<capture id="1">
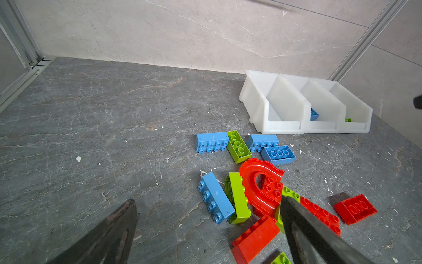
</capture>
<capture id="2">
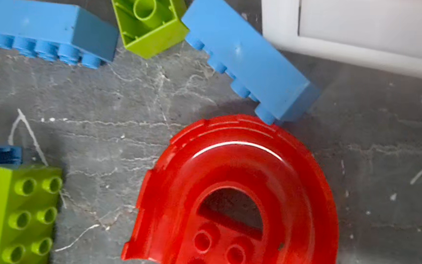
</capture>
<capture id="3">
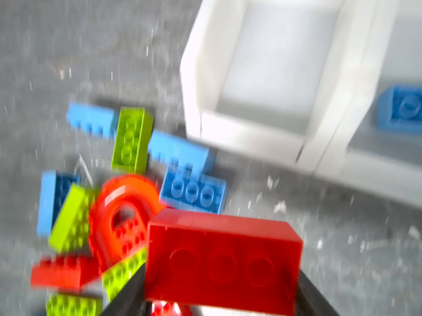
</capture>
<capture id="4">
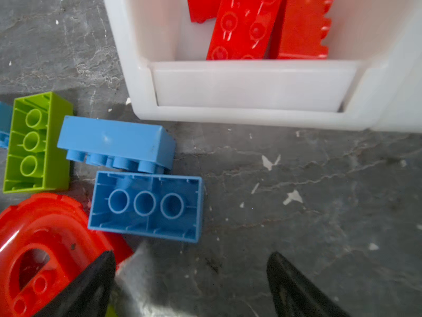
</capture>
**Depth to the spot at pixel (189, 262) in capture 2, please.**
155 millimeters.

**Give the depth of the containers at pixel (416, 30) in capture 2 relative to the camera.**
101 millimeters.

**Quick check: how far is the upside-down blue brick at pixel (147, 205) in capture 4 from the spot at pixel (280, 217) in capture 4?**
81 millimeters.

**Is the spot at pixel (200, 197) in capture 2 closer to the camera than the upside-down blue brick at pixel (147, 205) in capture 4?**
No.

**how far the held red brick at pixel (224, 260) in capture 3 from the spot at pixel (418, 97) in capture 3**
200 millimeters.

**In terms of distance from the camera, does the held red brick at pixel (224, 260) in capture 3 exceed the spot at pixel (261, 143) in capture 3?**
No.

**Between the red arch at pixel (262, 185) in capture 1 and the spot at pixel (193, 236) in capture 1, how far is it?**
138 millimeters.

